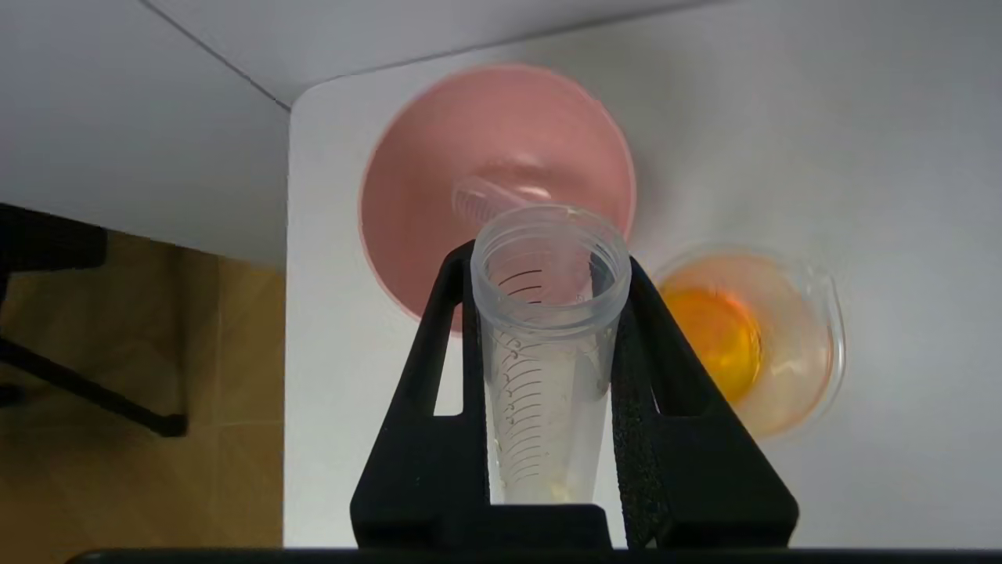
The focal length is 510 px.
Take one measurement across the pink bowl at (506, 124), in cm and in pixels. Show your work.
Actual span ≈ 14.9 cm
Edge pixels: (360, 225), (616, 125)
Apparent span = √((616 − 360)² + (225 − 125)²) = 275 px
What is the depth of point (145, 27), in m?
0.31
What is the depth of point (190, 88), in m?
0.38
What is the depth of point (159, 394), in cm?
130.4
